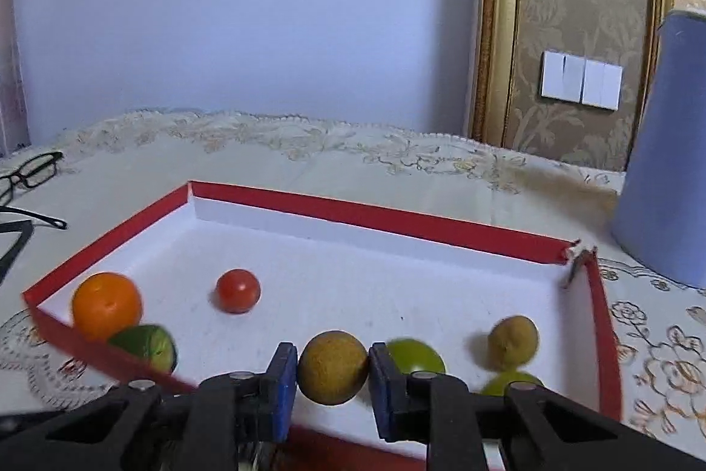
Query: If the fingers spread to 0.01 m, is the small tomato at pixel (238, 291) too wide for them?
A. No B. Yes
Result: B
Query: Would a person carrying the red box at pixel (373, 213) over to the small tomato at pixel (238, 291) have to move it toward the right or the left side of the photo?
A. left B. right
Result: A
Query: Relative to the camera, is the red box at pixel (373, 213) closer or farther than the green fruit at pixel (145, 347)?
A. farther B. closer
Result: A
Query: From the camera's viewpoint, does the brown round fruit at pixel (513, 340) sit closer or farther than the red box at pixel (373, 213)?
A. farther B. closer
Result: B
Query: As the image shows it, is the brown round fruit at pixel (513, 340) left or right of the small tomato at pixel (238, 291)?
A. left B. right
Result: B
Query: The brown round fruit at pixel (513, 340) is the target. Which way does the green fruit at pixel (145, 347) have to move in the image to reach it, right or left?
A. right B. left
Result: A
